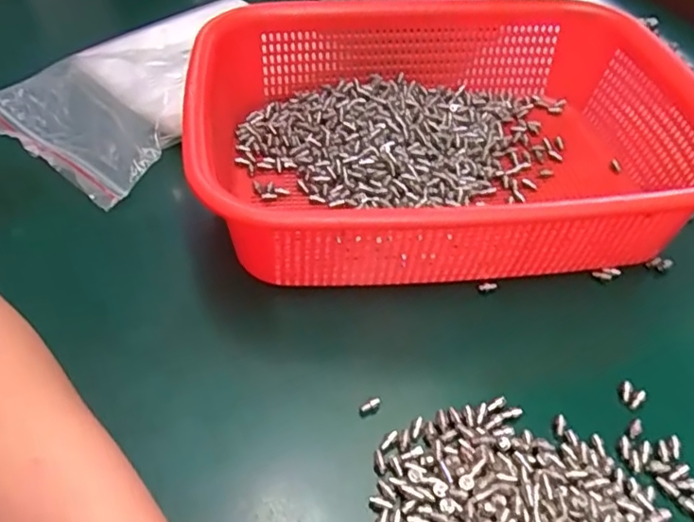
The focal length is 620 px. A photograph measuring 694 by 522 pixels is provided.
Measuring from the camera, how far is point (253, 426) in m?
0.45

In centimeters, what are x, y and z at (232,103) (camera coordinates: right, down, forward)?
(-7.6, -10.4, 39.9)

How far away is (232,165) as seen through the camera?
0.38 m

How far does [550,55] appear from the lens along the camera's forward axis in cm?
44.0

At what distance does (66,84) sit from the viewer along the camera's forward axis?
44.9 cm

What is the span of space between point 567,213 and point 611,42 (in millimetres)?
192

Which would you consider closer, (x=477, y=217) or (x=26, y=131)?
(x=477, y=217)

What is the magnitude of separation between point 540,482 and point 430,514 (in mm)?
47

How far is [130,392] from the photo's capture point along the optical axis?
0.43m

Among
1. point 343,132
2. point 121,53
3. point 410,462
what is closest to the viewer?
point 410,462

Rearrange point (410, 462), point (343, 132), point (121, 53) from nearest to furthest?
1. point (410, 462)
2. point (343, 132)
3. point (121, 53)

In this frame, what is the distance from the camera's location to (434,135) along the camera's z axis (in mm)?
398

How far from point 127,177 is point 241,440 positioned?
208 millimetres

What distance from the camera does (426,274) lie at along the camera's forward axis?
0.33 metres

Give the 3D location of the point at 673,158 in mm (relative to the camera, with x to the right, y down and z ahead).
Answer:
(199, -63, 382)

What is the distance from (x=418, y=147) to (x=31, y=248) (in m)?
0.25

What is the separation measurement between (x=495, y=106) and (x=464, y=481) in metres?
0.27

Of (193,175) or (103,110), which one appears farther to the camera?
(103,110)

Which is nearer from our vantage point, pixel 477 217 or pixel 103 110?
pixel 477 217

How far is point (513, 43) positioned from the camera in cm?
43.2

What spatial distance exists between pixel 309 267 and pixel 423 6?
0.21 meters

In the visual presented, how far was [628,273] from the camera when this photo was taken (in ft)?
1.17

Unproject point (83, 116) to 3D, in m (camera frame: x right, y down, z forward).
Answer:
(-0.187, -0.103, 0.426)
